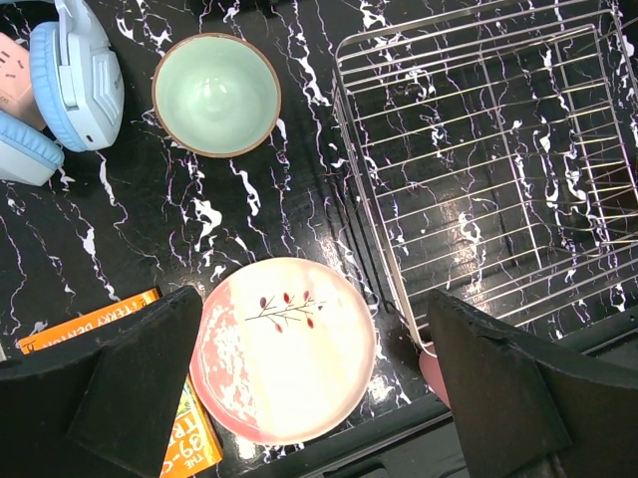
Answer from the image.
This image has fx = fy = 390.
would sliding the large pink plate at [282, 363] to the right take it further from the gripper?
nope
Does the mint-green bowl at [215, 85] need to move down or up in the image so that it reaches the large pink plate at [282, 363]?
down
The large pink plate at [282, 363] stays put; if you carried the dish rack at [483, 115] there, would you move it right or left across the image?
left
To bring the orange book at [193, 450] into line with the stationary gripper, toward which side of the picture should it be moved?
right
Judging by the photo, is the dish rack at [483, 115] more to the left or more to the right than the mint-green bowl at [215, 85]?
right
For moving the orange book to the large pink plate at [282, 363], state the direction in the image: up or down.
up
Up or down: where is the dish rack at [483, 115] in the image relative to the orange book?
up
